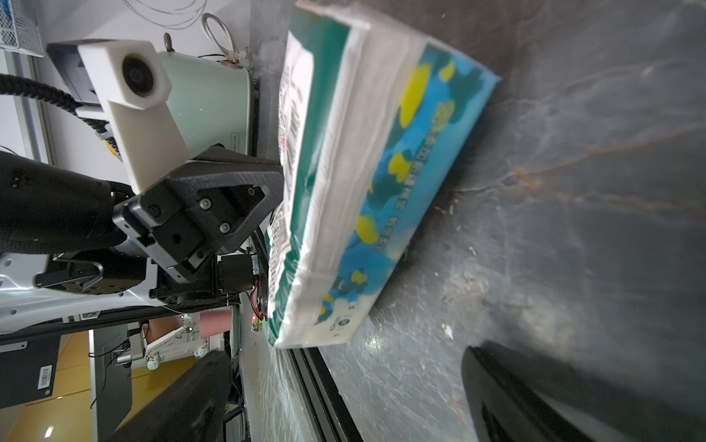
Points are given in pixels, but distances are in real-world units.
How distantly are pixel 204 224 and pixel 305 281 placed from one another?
116mm

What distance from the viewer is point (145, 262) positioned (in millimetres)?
263

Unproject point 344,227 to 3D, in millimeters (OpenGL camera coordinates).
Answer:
(0, -3, -90)

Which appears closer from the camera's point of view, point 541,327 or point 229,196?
point 541,327

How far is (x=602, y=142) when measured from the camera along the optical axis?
6.4 cm

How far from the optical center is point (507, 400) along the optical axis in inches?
2.76

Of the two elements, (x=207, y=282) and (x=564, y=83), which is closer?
(x=564, y=83)

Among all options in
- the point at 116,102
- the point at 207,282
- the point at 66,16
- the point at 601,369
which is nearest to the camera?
the point at 601,369

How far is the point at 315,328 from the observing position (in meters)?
0.13

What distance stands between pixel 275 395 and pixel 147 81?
0.40m

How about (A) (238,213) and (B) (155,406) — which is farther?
(A) (238,213)

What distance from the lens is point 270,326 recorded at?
0.446 ft

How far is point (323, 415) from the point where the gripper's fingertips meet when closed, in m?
0.17

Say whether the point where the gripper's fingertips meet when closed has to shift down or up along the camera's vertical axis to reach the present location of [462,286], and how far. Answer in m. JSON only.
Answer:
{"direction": "up", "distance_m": 0.025}

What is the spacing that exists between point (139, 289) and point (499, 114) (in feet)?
1.48

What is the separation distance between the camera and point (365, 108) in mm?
66

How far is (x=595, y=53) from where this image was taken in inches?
2.55

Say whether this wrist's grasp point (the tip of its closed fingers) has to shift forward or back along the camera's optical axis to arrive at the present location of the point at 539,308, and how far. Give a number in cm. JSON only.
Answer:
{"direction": "back", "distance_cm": 1.8}

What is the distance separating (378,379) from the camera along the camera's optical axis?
15.2cm

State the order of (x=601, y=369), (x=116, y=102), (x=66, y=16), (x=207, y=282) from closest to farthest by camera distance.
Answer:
(x=601, y=369), (x=116, y=102), (x=207, y=282), (x=66, y=16)

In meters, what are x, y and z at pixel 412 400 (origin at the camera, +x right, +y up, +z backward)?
(0.034, -0.086, -0.127)

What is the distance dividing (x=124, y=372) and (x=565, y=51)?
1.23 meters

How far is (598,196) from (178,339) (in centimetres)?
152.0

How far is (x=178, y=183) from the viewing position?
16.1 cm

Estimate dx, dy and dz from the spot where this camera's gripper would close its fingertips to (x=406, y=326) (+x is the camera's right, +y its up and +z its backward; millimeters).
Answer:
(31, -1, -34)

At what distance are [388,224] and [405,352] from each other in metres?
0.07

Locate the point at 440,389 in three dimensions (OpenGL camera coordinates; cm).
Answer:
(4.3, -7.1, -11.1)
